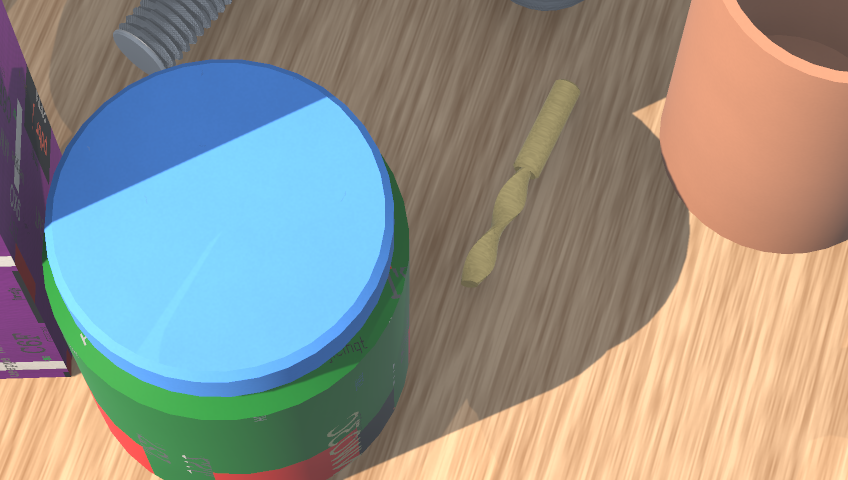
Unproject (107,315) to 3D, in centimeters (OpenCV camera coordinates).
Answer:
(-7.2, 1.7, 48.0)

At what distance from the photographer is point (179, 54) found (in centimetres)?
60.1

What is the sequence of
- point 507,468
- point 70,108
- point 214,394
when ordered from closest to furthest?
point 214,394
point 507,468
point 70,108

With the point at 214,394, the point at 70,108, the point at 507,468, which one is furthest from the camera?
the point at 70,108

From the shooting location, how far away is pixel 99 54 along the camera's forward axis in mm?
617

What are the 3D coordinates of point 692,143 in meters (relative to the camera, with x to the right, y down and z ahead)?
(0.073, -0.026, 0.568)

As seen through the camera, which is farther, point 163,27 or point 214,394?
point 163,27

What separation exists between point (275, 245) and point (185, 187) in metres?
0.026

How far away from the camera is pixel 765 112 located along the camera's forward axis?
520mm

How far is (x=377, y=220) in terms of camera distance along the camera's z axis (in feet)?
1.604

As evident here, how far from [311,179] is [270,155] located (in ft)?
0.038

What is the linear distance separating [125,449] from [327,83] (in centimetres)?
12.4

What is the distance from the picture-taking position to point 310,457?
538 millimetres

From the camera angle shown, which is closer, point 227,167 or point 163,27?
point 227,167

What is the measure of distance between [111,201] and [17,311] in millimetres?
56

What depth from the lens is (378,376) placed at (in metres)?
0.524

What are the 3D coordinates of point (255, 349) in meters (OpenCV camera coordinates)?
(-0.038, 0.025, 0.477)

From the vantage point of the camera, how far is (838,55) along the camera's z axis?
0.613 metres

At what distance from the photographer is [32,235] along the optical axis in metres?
0.524

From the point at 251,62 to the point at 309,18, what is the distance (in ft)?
0.390

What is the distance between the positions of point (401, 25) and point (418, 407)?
11.8 cm

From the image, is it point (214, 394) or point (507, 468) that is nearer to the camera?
point (214, 394)

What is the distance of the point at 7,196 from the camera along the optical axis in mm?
491
